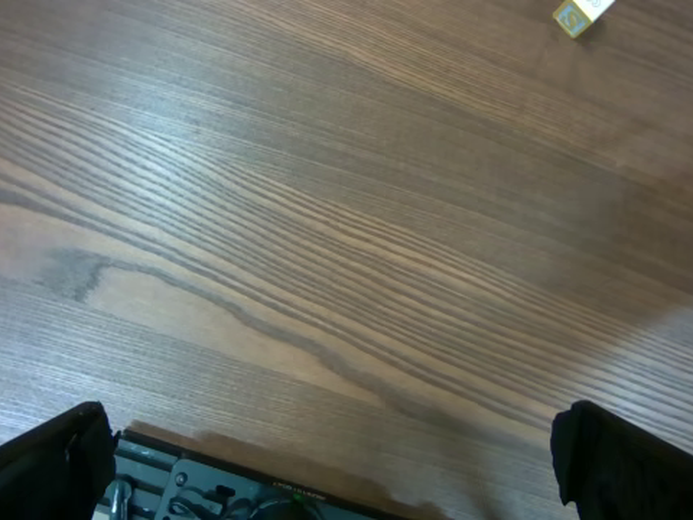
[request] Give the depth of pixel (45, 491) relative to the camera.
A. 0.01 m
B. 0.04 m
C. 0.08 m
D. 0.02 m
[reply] C. 0.08 m
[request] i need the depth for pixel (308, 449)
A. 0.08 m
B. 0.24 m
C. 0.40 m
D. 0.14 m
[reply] C. 0.40 m
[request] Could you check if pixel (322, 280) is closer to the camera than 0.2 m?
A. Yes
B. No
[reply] B. No
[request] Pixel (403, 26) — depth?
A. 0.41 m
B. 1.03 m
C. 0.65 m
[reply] A. 0.41 m
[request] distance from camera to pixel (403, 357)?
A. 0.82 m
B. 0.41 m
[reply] B. 0.41 m
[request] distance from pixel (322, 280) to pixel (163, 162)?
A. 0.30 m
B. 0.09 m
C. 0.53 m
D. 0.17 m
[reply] D. 0.17 m
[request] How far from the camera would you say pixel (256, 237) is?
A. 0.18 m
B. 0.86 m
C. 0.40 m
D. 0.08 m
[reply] C. 0.40 m
